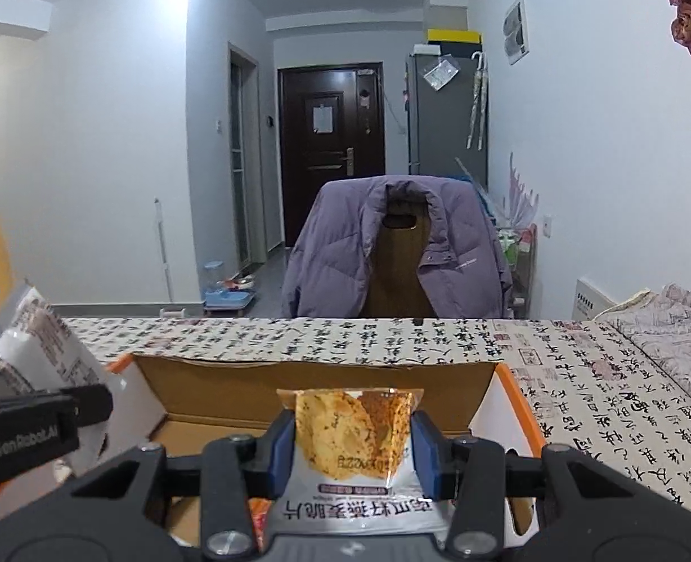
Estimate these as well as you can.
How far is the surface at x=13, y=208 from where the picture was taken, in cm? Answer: 267 cm
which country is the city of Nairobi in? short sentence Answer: Nairobi is in Kenya.
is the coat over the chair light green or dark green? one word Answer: Purple
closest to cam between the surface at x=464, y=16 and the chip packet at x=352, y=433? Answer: The chip packet at x=352, y=433
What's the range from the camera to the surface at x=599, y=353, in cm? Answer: 47 cm
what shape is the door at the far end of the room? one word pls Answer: Rectangular
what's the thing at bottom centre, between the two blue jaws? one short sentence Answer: It's a snack packet with a picture of a crisp on it.
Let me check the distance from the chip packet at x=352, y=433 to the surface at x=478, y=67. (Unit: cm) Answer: 311 cm
